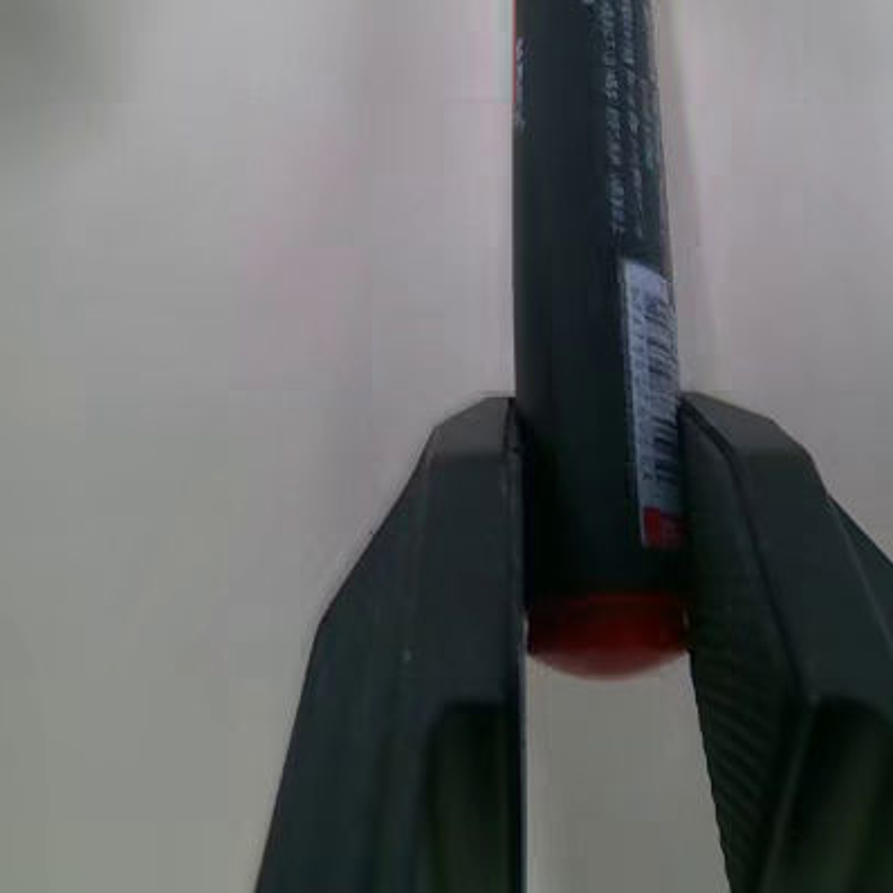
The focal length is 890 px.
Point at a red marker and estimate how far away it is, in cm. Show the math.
Pixel: (588, 198)
Edges: (516, 249), (668, 241)
Span in pixels = √((668 - 516)² + (249 - 241)²) = 152 px
Real span ≈ 1.6 cm
Depth = focal length × real span / span in pixels = 890 × 1.6 / 152 = 9.4 cm
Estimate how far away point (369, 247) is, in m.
0.133
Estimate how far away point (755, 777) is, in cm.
6.4
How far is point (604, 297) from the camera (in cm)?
8.9
